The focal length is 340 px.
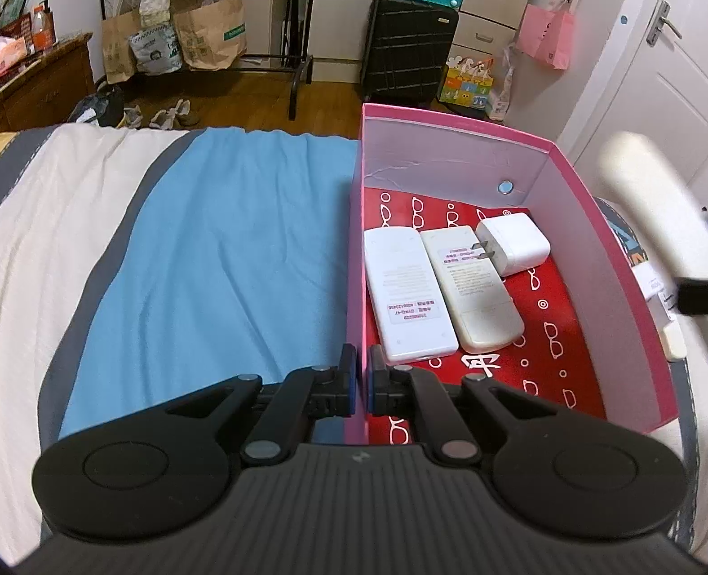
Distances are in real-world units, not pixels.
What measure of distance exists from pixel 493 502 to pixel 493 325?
0.21 m

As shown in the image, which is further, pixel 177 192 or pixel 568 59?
pixel 568 59

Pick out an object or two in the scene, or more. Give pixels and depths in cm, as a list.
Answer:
- bed [211,261]: 27.9 cm
- pink box [611,285]: 21.8 cm
- white charger [511,244]: 26.3 cm

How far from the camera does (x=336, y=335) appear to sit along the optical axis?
25.5 cm

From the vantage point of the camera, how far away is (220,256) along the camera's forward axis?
283 mm

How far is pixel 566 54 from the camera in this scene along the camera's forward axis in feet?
2.90

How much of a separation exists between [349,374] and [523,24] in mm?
1695

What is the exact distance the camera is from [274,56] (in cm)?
125.7

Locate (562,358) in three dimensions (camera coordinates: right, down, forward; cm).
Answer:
(17.4, 6.1, 23.8)

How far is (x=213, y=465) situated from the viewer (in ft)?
0.18

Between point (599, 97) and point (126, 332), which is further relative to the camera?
point (599, 97)

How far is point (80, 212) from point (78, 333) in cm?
16.0

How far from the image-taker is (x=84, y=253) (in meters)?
0.26

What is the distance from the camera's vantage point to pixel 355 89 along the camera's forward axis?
4.630ft

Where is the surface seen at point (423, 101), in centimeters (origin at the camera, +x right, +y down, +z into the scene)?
(32.3, -86.1, 137.2)

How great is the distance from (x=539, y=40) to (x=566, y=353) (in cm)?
142.9

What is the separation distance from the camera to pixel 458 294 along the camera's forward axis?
0.828ft
